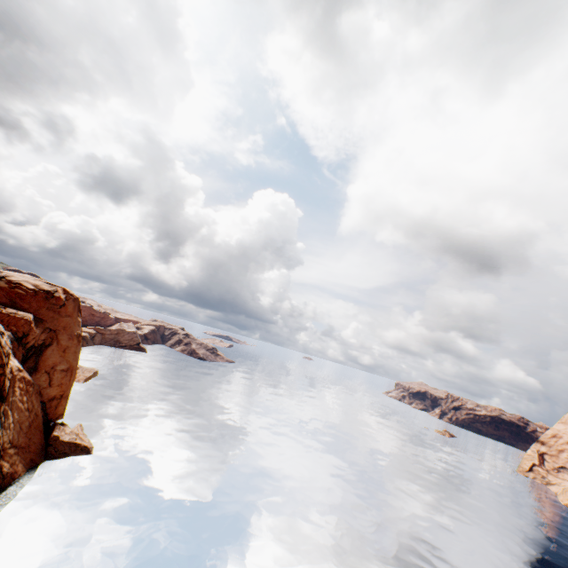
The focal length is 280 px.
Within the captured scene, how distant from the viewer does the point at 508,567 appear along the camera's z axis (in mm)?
38312

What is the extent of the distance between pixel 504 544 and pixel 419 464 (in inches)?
1073

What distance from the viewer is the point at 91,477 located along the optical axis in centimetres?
3291

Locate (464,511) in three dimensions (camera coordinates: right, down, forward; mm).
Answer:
(32771, 41306, 51531)

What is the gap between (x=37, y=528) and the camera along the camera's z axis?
24.7 meters

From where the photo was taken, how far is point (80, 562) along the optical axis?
22.8 meters

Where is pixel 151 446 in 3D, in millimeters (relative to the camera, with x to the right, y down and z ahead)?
(-20279, 24891, 43406)

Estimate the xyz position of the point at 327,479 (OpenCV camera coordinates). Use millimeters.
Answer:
(7580, 33764, 49000)

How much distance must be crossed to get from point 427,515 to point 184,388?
2435 inches

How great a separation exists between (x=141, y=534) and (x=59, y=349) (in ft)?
96.1

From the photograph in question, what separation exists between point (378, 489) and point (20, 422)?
54.3 metres

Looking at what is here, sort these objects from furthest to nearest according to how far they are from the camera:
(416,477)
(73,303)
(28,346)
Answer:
(416,477), (73,303), (28,346)

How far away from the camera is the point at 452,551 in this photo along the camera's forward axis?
126 ft

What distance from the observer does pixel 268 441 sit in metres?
58.4

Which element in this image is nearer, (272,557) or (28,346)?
(272,557)

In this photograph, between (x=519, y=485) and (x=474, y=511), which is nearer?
(x=474, y=511)

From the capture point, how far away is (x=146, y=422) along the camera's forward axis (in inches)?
2018

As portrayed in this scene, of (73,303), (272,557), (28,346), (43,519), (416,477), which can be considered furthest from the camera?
(416,477)

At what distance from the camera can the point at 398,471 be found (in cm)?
6209

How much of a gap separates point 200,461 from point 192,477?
4.50m

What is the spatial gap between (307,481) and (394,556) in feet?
50.7

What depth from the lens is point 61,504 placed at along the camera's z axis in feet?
91.6

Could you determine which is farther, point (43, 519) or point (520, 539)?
point (520, 539)
